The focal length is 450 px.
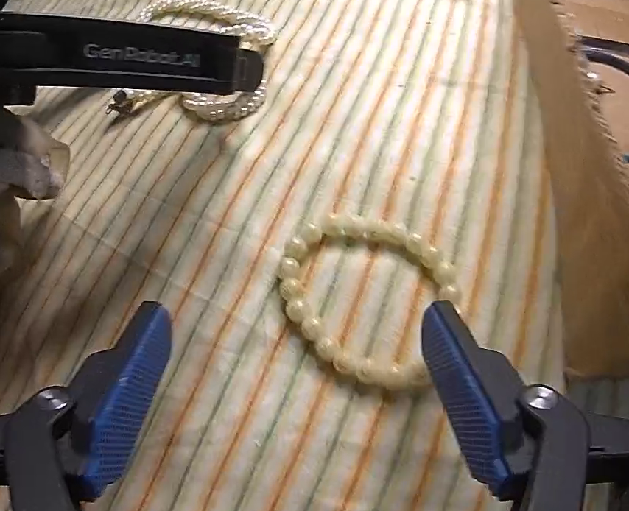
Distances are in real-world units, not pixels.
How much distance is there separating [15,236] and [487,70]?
209mm

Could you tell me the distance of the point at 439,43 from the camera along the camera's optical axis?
0.199 metres

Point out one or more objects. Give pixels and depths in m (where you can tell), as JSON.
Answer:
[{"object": "necklace", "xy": [225, 105]}, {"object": "pale yellow bead bracelet", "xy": [356, 226]}, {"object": "cardboard box", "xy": [549, 69], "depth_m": 0.141}]

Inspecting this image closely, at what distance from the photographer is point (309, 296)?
5.87 inches

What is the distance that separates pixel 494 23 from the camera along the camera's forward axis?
0.201 metres

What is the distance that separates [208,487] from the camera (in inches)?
4.88

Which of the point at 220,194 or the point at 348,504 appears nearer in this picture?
the point at 348,504

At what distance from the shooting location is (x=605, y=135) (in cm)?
8.9

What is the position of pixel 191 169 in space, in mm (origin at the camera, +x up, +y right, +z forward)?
(34, -50, 178)

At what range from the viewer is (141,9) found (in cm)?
24.4

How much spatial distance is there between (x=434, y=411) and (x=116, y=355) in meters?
0.090

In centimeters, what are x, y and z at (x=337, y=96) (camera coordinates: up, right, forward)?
(6.9, 1.1, 19.0)

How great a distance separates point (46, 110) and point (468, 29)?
0.232m

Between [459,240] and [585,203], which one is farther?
[459,240]

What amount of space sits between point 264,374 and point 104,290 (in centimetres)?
6.9

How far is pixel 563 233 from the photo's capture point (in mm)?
136

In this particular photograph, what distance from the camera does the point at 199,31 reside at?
4.69 inches

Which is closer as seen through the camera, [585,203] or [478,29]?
[585,203]
